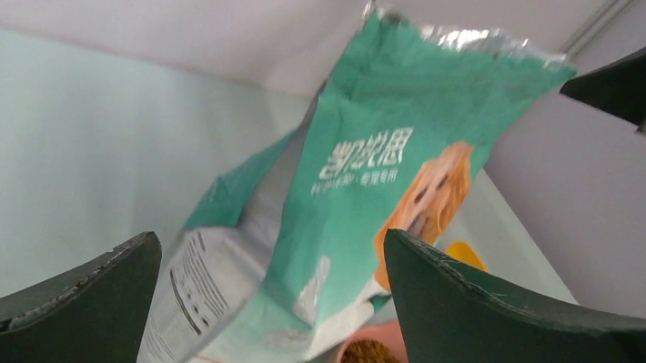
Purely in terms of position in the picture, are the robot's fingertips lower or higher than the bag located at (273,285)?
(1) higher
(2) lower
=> (1)
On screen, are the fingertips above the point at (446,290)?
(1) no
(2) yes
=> (2)
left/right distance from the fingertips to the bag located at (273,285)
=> right 1 mm
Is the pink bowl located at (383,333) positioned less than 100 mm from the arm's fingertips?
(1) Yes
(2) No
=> (2)
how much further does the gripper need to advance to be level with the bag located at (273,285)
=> 10 mm
